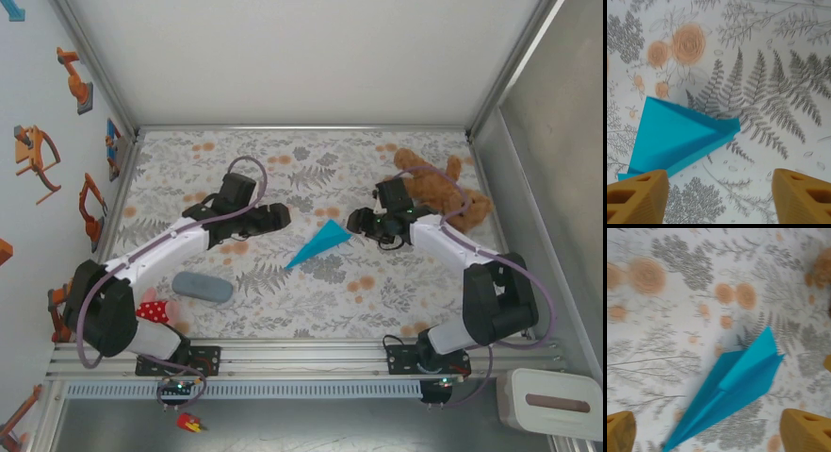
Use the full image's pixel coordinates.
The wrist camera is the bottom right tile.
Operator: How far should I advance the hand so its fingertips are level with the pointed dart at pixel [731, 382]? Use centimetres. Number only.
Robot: 13
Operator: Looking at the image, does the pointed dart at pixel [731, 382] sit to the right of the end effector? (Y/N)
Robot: Y
